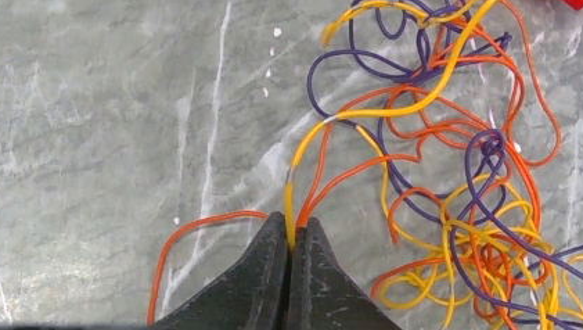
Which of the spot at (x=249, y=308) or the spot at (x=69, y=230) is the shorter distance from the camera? the spot at (x=249, y=308)
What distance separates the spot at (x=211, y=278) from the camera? 24.0 centimetres
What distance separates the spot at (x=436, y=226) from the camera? 26.9 centimetres
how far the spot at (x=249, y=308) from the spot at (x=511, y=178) 22.5 centimetres
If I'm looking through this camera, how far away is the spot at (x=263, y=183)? 25.4 centimetres
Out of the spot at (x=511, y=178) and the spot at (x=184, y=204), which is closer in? the spot at (x=184, y=204)
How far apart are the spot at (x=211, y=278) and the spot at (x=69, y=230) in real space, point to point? 5.6 centimetres
